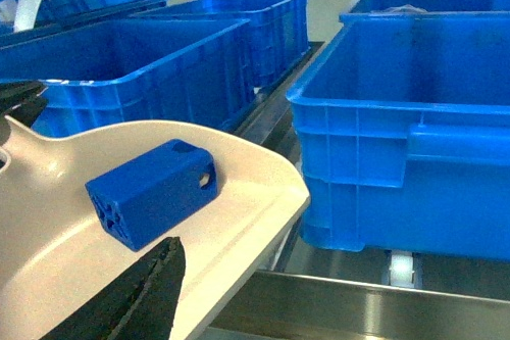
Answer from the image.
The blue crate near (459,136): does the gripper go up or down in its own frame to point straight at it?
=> down
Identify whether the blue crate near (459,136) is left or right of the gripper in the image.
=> right
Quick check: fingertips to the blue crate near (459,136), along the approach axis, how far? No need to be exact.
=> 8 in
